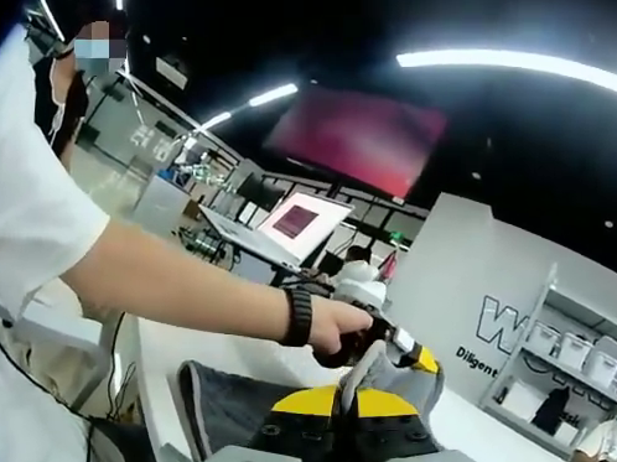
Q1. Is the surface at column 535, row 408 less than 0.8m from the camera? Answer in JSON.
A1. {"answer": false}

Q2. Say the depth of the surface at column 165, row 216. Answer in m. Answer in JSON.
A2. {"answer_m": 3.33}

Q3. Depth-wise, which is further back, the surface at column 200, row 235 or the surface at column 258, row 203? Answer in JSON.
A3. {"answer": "surface at column 200, row 235"}

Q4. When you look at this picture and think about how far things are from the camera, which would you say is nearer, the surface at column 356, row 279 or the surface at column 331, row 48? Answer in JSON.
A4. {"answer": "surface at column 356, row 279"}

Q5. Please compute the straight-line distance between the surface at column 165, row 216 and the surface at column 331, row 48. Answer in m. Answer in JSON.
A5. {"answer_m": 2.99}

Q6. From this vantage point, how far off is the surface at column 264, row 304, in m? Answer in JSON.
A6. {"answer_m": 0.24}

